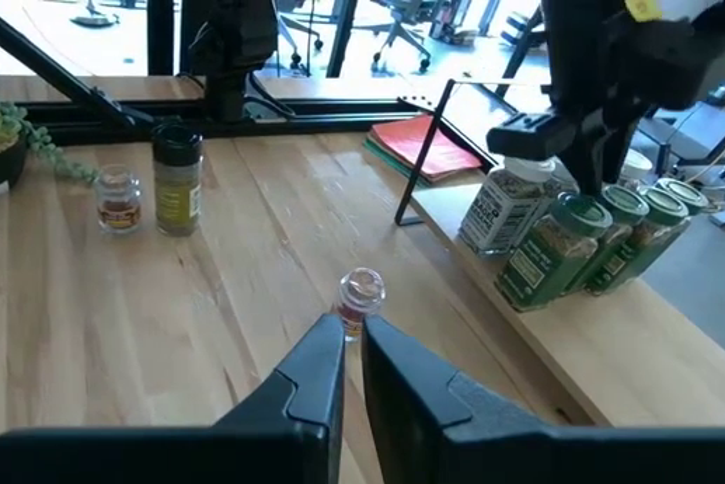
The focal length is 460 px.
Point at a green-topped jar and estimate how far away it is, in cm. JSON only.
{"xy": [641, 250], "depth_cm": 41.5}
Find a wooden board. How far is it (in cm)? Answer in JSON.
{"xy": [647, 373], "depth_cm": 39.6}
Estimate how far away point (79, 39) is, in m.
2.618
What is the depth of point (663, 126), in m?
3.061
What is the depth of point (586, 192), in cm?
38.7
